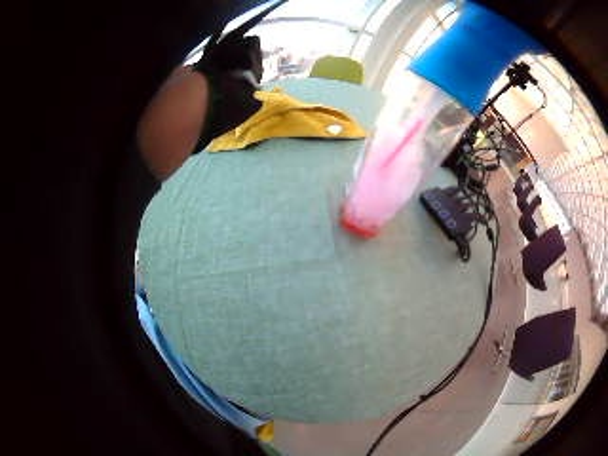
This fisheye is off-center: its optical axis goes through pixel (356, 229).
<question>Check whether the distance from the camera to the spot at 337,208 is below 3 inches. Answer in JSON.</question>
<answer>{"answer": false}</answer>
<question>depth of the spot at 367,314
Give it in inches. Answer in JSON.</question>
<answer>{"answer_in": 5.2}</answer>
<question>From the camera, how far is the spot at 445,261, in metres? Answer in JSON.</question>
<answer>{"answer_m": 0.190}</answer>
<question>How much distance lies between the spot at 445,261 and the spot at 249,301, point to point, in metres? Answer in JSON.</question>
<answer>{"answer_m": 0.233}</answer>
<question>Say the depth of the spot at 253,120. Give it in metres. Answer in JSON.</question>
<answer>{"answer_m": 0.161}</answer>
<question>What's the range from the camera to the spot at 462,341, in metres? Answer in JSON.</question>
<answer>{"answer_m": 0.142}</answer>
